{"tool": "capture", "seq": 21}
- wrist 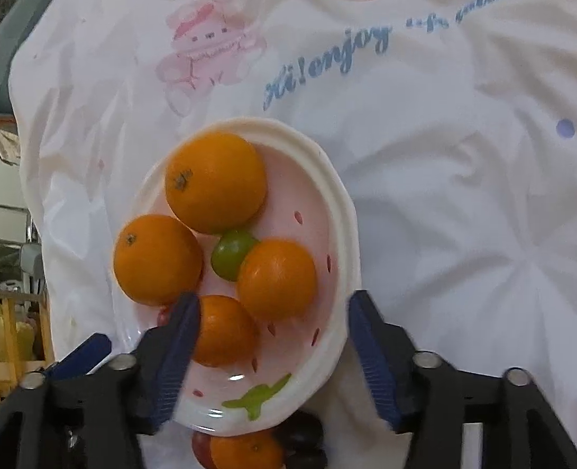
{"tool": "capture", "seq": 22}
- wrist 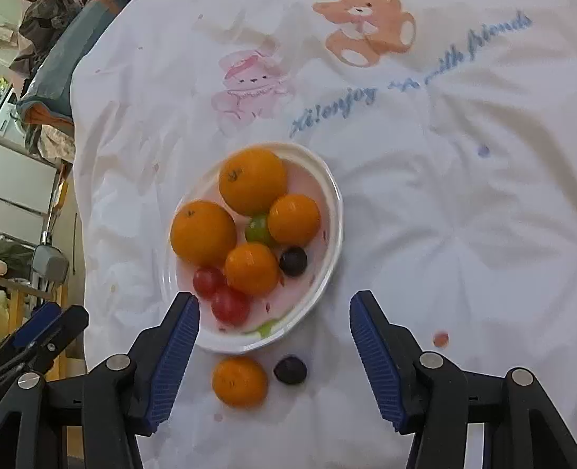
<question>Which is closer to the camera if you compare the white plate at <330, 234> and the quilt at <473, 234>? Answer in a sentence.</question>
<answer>The quilt is in front.</answer>
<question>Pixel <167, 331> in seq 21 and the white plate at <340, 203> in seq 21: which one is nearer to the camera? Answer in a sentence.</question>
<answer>Pixel <167, 331> in seq 21 is closest.</answer>
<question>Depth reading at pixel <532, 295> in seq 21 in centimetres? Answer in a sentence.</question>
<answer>Its depth is about 11.2 cm.</answer>
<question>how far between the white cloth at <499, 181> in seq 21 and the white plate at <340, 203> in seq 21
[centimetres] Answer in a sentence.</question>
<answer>I'd say 7.8 cm.</answer>
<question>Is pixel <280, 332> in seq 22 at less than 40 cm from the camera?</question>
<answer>Yes.</answer>
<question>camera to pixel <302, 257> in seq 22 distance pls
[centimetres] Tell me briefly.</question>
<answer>25.9 cm.</answer>
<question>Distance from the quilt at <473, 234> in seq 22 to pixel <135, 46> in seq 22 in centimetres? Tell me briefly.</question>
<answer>Best guess: 68.9 cm.</answer>
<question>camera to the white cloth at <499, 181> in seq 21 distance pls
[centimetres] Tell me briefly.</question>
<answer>Estimated at 12.6 cm.</answer>
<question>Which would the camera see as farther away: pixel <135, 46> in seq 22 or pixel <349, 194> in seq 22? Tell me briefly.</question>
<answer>Looks like pixel <135, 46> in seq 22.</answer>
